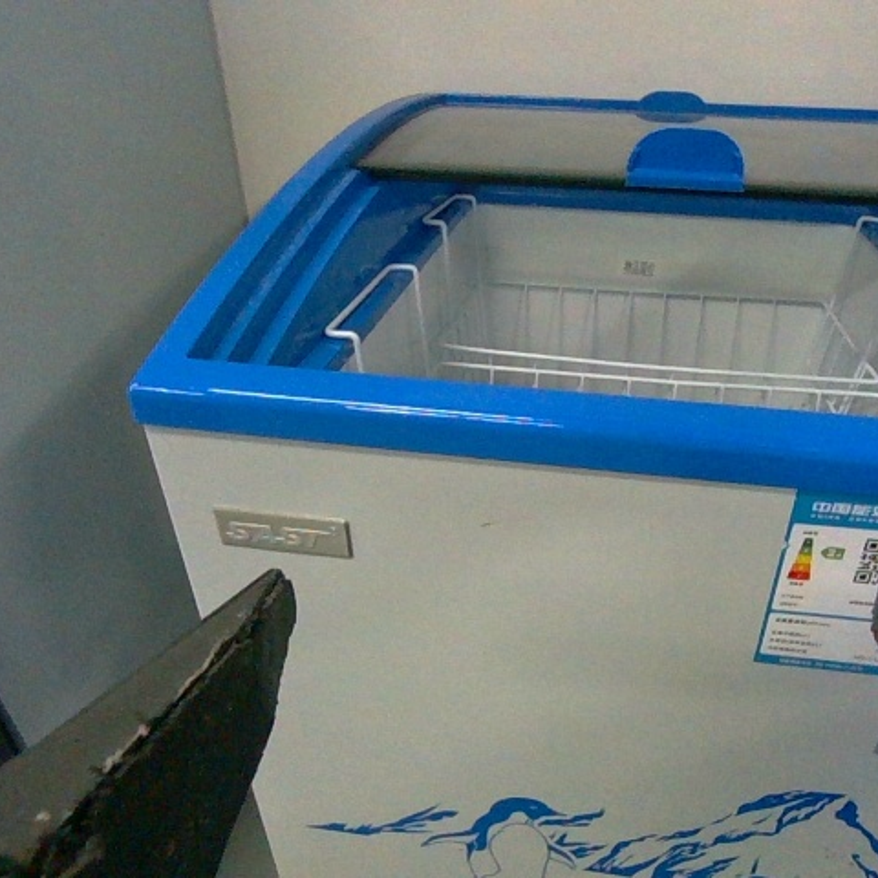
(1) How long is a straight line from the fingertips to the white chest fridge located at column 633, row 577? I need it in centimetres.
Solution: The white chest fridge is 25.4 centimeters away.
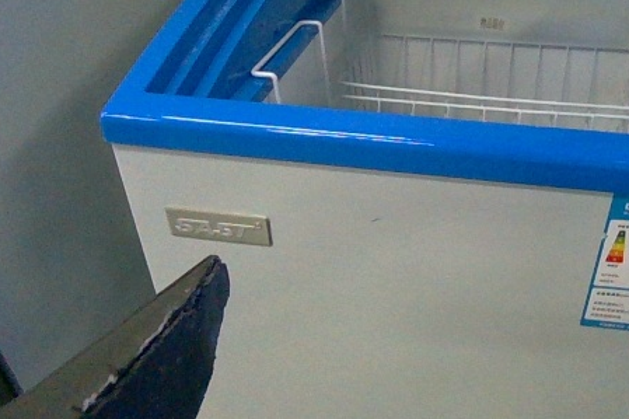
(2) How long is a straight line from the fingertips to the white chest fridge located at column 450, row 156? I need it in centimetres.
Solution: The white chest fridge is 21.2 centimeters away.
